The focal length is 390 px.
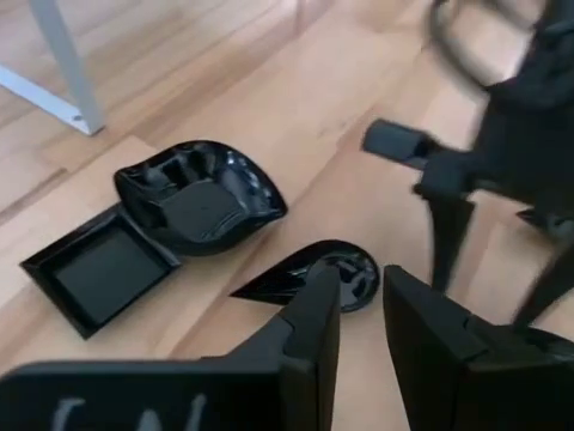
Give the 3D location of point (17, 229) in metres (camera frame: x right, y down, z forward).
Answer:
(-0.170, 0.009, 0.263)

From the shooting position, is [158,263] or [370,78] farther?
[370,78]

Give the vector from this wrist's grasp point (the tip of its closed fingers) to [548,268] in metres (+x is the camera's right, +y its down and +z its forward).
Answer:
(0.109, 0.006, 0.072)

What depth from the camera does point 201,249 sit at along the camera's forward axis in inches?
9.43

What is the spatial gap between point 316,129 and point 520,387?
31.1 centimetres

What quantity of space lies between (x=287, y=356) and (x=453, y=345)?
0.088ft

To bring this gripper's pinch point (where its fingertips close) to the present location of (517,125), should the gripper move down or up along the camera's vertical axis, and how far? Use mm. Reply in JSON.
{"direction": "up", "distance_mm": 62}

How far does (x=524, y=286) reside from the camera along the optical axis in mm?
267

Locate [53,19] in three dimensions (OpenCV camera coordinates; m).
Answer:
(-0.134, -0.113, 0.239)

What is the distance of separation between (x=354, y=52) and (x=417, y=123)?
11.4cm

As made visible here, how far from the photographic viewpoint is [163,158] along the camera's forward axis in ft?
0.894

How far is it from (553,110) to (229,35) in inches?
12.86

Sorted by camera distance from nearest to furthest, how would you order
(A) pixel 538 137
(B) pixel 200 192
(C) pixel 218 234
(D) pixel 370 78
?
(A) pixel 538 137 → (C) pixel 218 234 → (B) pixel 200 192 → (D) pixel 370 78

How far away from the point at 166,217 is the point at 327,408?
200 millimetres

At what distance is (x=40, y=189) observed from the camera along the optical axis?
281mm

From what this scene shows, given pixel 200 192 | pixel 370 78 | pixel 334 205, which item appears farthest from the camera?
pixel 370 78

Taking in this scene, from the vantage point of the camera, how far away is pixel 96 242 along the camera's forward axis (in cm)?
25.7

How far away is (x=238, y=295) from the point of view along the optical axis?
0.226 m

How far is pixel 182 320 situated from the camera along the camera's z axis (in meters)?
0.239

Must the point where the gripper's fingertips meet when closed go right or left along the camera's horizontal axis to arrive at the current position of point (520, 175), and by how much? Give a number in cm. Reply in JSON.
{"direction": "right", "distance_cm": 8.9}

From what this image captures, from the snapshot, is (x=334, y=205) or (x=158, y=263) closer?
(x=158, y=263)

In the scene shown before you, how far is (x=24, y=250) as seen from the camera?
25.5 cm

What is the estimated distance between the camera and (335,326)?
85mm

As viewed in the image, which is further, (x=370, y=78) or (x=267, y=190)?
(x=370, y=78)

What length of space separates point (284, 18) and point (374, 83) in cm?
13.1

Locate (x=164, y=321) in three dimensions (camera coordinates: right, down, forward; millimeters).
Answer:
(-72, 63, 238)

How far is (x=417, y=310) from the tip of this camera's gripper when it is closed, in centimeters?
3.5
